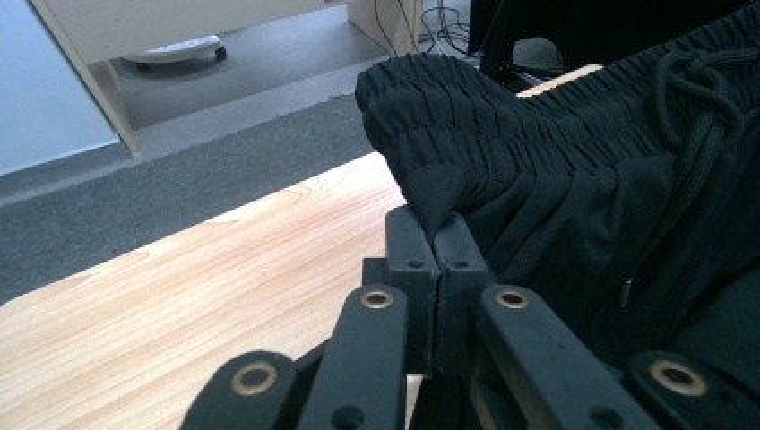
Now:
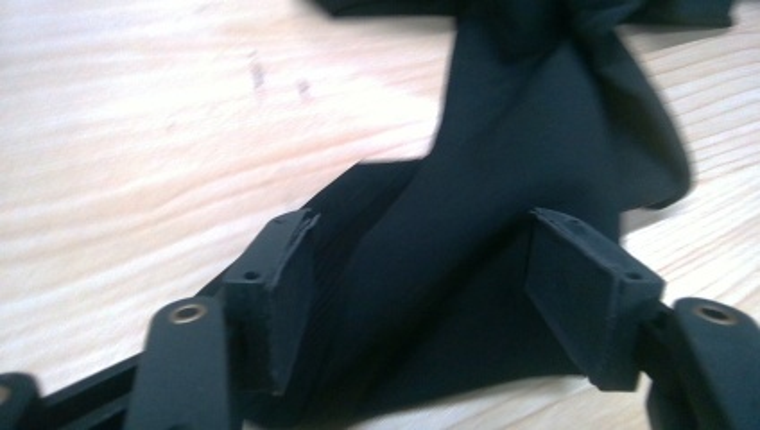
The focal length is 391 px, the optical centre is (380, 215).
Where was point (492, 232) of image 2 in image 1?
out of view
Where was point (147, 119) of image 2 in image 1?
out of view
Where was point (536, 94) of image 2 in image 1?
out of view
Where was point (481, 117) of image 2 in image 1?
out of view
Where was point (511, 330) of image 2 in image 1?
out of view
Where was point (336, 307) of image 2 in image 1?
out of view
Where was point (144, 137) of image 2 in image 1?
out of view
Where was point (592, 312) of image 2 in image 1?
on the gripper
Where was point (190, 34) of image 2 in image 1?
out of view
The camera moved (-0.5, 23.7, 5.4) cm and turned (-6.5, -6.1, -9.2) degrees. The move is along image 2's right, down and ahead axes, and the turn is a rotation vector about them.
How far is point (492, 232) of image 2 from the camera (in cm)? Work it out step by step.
Same point in image 1: out of view, so can't triangulate
Depth by eye ≈ 12.2 cm
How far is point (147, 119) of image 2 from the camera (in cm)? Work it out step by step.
Same point in image 1: out of view, so can't triangulate
Depth by eye ≈ 17.9 cm
